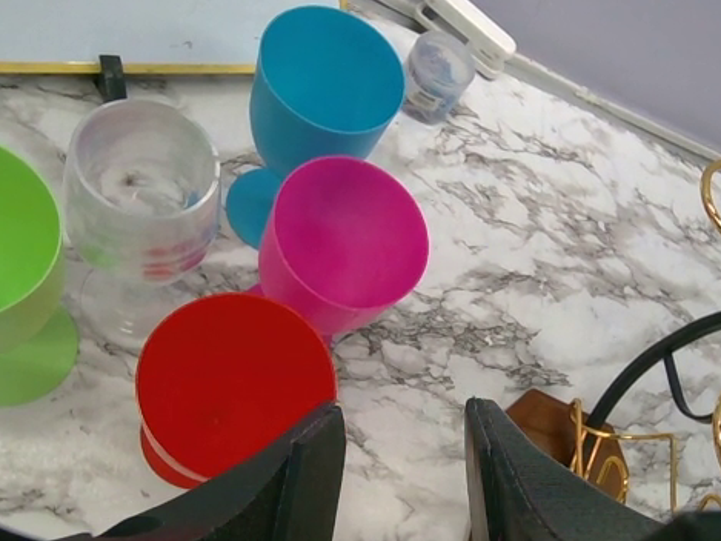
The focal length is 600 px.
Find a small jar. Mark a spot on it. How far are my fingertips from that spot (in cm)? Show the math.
Where the fingertips would meet: pixel (403, 412), depth ≈ 14.9 cm
Small jar: pixel (438, 66), depth ≈ 52.4 cm
Forward = object depth − fingertip depth = 52.4 − 14.9 = 37.5 cm
Right of the fingertips ≈ 1.2 cm
Down from the fingertips ≈ -25.4 cm
Distance = √(forward² + right² + down²) = √(37.5² + 1.2² + (-25.4)²) = 45.3 cm
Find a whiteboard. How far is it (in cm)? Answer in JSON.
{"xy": [8, 14], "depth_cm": 37.6}
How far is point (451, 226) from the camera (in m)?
0.541
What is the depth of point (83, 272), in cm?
39.3
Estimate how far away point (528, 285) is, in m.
0.560
